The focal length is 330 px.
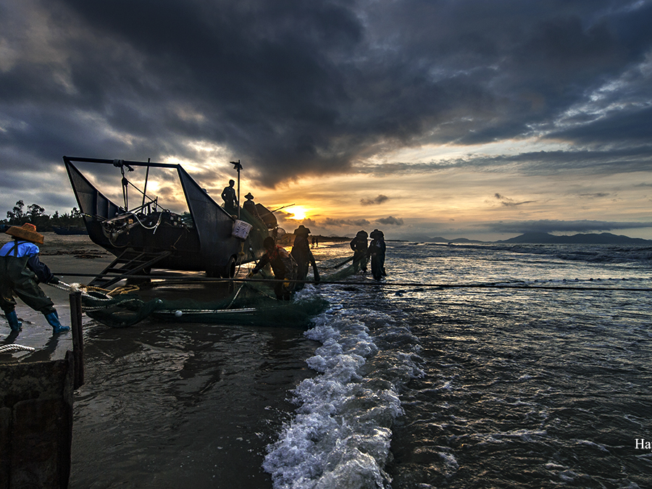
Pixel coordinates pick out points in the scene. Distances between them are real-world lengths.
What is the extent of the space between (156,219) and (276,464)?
32.3 ft

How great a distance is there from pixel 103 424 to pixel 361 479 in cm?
244

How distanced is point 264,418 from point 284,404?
1.07 feet

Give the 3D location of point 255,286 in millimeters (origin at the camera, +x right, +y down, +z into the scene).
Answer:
(-1893, 1191, 9725)

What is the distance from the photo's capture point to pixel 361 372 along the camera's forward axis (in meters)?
4.40

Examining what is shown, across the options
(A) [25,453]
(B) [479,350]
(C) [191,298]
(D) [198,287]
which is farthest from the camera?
(D) [198,287]

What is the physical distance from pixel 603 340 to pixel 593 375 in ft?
6.77

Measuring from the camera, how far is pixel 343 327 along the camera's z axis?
6.63 m

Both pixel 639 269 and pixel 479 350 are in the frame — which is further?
pixel 639 269

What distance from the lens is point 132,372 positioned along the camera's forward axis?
4582 millimetres

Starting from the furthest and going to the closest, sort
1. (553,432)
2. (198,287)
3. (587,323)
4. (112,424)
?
1. (198,287)
2. (587,323)
3. (112,424)
4. (553,432)

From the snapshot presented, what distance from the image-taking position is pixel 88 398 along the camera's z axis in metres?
3.89

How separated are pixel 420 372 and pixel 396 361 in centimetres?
44

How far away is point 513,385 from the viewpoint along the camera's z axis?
3.79m

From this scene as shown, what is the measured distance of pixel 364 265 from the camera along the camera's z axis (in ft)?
53.4

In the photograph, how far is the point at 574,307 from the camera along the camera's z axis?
26.9ft

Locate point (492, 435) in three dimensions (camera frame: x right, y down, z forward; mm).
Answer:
(1520, 1740, 2859)

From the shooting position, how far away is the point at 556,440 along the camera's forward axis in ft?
8.91

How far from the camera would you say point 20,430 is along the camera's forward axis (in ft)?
6.54

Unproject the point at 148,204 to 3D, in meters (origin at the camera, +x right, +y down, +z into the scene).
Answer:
(-5.28, -1.20, 10.96)

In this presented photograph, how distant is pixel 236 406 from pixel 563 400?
350cm

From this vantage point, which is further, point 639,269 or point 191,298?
point 639,269

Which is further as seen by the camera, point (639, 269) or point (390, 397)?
point (639, 269)
